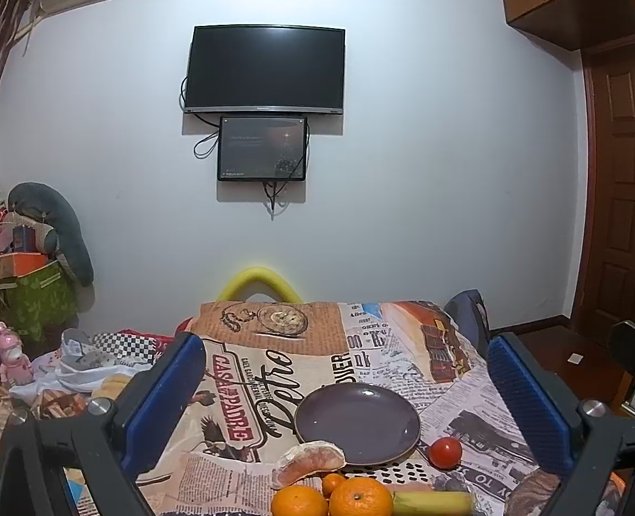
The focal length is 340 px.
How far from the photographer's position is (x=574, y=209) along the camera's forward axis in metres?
1.835

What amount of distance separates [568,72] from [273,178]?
2145mm

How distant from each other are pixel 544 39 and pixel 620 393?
7.099 ft

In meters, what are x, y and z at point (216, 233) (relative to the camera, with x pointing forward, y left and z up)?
(1.539, 0.471, 0.110)

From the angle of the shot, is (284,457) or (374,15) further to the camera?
(374,15)

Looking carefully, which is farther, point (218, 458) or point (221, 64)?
point (221, 64)

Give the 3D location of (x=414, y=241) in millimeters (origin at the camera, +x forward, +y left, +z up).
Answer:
(1692, -498, 84)

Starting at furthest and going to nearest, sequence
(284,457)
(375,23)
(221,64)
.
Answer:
(375,23) > (221,64) > (284,457)

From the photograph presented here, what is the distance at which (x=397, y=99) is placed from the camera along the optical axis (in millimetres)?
1522

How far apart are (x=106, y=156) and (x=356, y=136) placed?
1.239 metres

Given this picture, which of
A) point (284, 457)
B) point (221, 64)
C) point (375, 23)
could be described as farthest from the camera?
point (375, 23)

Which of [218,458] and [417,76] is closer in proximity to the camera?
[218,458]

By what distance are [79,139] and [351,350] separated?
1.611m

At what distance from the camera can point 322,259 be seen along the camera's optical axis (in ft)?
5.386

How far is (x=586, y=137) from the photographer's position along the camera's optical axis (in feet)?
5.390

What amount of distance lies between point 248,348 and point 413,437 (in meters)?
0.407

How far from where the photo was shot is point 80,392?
585mm

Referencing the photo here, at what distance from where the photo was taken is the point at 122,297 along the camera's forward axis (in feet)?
5.000

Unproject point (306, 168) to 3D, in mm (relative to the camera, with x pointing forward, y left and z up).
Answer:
(1470, 53, 393)

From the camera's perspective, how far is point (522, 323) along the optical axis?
1957 millimetres

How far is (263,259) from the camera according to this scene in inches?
62.99

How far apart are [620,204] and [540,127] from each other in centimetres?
72.1

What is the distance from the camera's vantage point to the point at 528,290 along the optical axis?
6.244 feet
